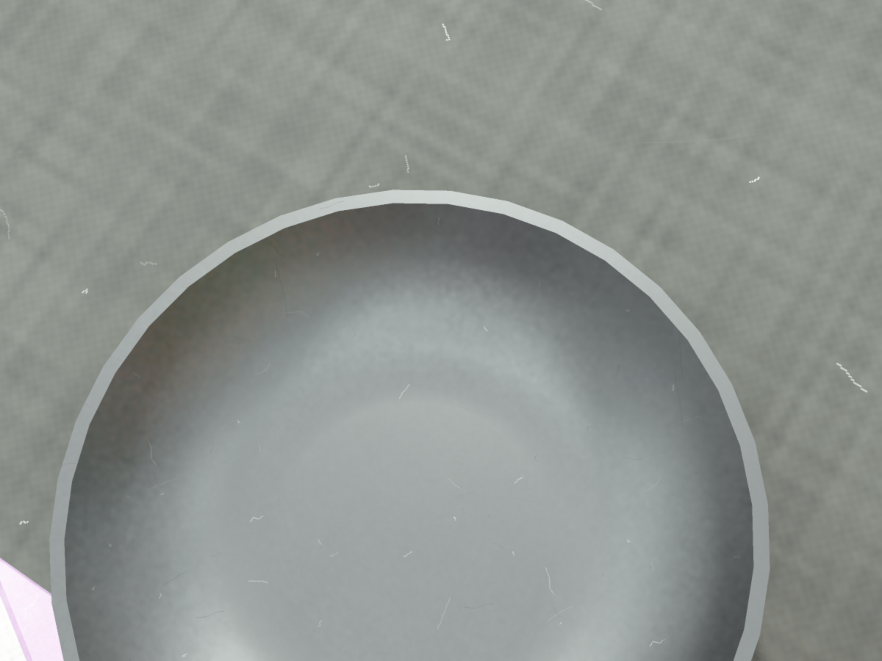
**Question:** So how far away from us is point (331, 87) in this picture?
**Answer:** That's 299 mm.

**Question:** So how far away from us is point (852, 466) in this picture?
**Answer:** That's 264 mm.

**Question:** So how far away from us is point (189, 360) in this picture?
**Answer:** That's 264 mm.

**Question:** So how far away from us is point (495, 183) in this picture?
**Answer:** That's 289 mm.

